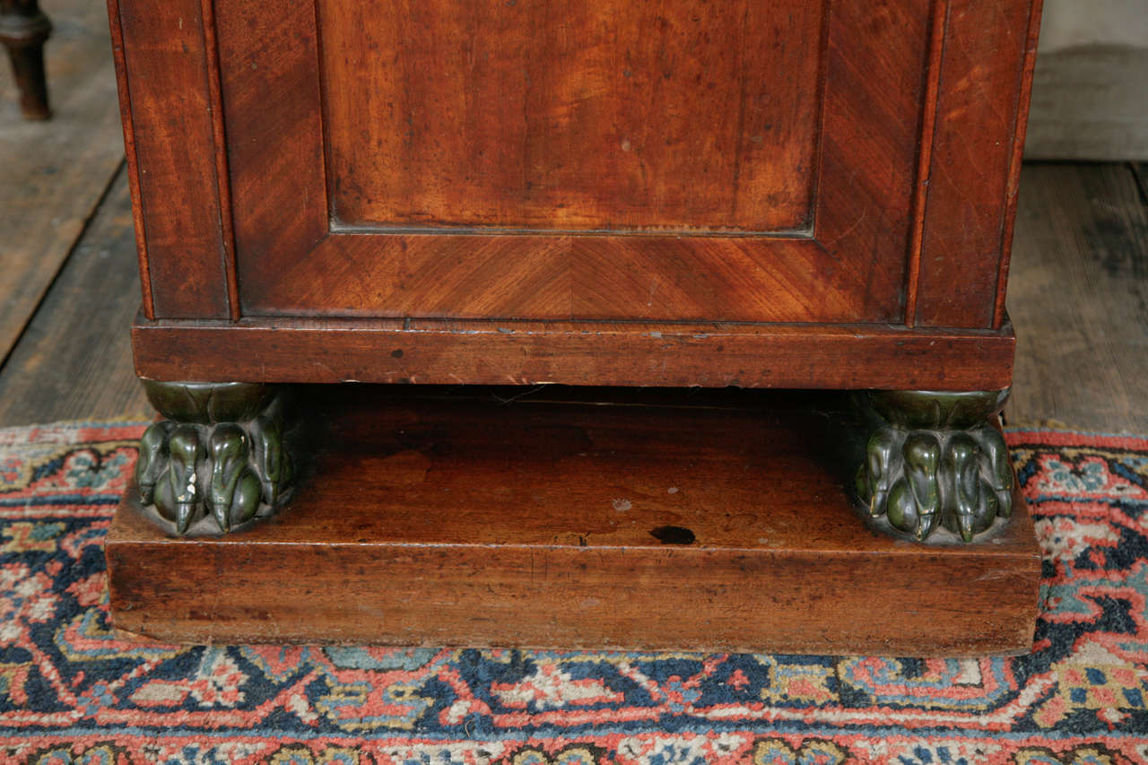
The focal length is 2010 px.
(1) I'd like the distance from the camera to the rectangular wooden plinth. Give it in millimeters.
Solution: 1073 millimetres
(2) Need depth of the point at (50, 566) from the camera. Give it in millimeters.
Solution: 1163 millimetres
(3) Can you estimate how far the rectangular wooden plinth at (575, 538) is from the green painted paw foot at (213, 456) (millimeters)?
Solution: 198 millimetres
(4) The point at (786, 621) closer than 500 millimetres to the lens?
Solution: No
(5) Quick one: depth of the green painted paw foot at (213, 456) (millimeters)?
Solution: 1075 millimetres
